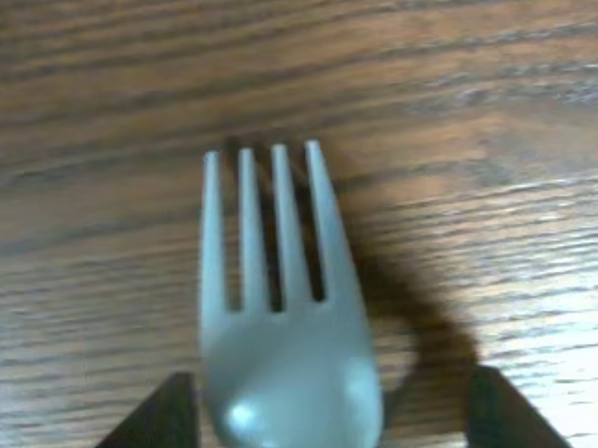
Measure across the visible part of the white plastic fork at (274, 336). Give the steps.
Physical span: about 2.6 cm
Opposite edges: (202, 345), (367, 325)
Apparent span = sqrt((367 - 202)^2 + (345 - 325)^2) = 166 px
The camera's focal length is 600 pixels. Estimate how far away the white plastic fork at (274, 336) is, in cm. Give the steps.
Depth = focal length * physical span / apparent span = 600 * 2.6 / 166 = 9.4 cm
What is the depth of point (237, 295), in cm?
9.6
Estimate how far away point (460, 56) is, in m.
0.090
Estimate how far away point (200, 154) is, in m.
0.095
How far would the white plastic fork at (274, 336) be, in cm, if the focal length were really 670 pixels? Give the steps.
Depth = focal length * physical span / apparent span = 670 * 2.6 / 166 = 10.5 cm
